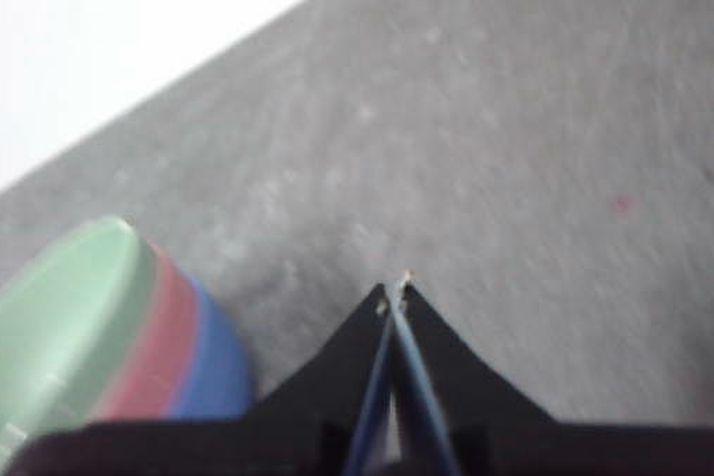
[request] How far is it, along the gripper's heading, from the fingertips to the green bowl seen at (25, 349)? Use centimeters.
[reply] Approximately 17.1 cm.
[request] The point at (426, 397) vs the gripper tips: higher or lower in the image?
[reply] In the image, the point at (426, 397) appears lower than the gripper tips.
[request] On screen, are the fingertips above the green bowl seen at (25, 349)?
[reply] Yes.
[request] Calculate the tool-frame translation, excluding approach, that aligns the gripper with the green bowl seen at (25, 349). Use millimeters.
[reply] It's 198 mm to the left and 139 mm down in the gripper's frame.
